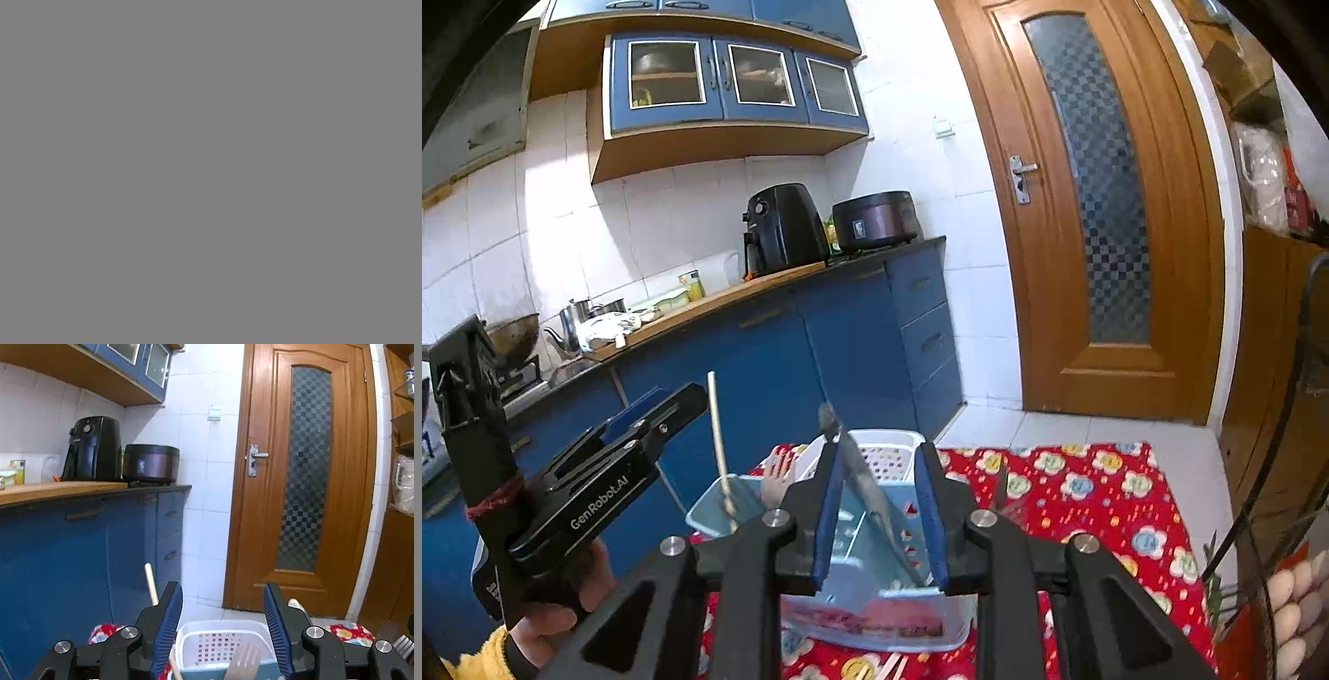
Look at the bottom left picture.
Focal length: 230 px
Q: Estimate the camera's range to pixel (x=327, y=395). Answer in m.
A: 1.173m.
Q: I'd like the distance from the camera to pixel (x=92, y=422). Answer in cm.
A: 83.4cm.
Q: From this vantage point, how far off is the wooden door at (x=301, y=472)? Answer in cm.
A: 127.3cm.
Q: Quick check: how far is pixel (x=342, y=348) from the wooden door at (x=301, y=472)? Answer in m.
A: 0.961m.
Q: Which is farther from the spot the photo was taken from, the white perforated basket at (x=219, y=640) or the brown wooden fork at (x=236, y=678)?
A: The white perforated basket.
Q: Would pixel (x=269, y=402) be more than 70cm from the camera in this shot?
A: Yes.
